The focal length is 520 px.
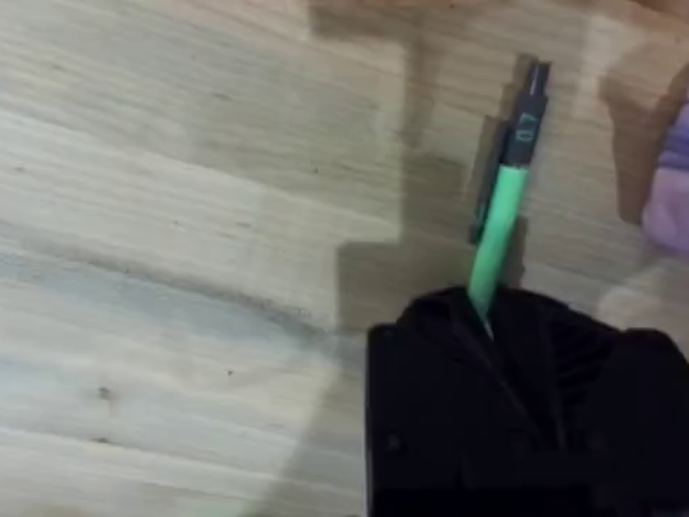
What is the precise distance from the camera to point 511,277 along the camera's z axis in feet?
0.675

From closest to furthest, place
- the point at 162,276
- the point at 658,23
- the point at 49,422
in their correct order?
the point at 658,23, the point at 162,276, the point at 49,422

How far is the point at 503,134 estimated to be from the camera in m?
0.178

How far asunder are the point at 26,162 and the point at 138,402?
0.107m

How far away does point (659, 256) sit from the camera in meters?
0.204

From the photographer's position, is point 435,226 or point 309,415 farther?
point 309,415

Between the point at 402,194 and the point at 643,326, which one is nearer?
the point at 402,194

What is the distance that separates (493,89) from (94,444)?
0.222 m

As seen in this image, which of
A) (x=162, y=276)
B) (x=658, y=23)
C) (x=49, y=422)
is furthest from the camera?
(x=49, y=422)

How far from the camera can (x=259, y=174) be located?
0.184 m

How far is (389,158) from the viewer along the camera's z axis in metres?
0.183

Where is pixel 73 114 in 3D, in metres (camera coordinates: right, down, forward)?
(-0.088, -0.047, 0.173)

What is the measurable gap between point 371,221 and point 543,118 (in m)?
0.070

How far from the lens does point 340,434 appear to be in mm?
239

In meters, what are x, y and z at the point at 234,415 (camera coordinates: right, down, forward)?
(-0.048, 0.069, 0.231)

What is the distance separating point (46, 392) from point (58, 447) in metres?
0.031

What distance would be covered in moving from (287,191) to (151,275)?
62 millimetres

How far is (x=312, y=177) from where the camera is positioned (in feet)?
0.608

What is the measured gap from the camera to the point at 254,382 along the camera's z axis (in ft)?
0.734

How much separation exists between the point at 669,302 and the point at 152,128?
0.211m

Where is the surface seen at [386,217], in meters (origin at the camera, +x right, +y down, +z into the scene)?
(0.016, -0.015, 0.193)

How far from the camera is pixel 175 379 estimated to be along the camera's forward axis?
22.2 cm

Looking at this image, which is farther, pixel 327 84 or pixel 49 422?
pixel 49 422
